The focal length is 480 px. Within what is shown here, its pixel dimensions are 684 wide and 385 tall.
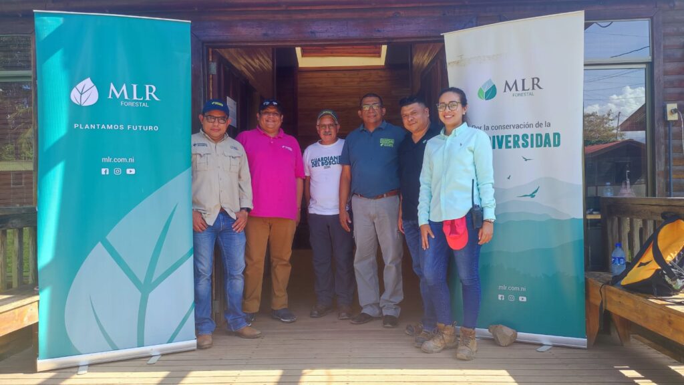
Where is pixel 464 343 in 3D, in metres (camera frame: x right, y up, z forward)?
(0.76, -0.93, 2.95)

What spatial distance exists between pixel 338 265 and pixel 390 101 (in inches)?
179

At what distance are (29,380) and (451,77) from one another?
10.7ft

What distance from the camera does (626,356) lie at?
3035 millimetres

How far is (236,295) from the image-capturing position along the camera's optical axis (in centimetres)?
346

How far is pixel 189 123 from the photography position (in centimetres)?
315

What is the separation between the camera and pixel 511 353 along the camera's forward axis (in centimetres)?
305

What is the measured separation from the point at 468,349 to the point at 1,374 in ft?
9.23

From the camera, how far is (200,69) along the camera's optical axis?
3.77 meters

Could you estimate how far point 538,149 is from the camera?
3154 millimetres

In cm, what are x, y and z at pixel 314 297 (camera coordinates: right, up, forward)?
(-27, -104, 469)

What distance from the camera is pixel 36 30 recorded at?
112 inches

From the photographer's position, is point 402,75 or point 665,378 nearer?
point 665,378

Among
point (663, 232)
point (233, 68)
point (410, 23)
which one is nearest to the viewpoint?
point (663, 232)

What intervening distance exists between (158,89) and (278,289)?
181 cm

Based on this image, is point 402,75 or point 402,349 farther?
point 402,75

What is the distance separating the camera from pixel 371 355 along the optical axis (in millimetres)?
3035

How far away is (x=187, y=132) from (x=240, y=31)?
3.60ft

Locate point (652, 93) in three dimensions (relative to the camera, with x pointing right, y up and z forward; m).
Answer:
(2.46, 0.79, 3.79)

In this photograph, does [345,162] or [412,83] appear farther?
[412,83]

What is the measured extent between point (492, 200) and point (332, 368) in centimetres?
139

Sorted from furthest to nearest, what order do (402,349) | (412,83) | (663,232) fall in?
(412,83) → (402,349) → (663,232)

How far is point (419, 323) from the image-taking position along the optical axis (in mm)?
3639
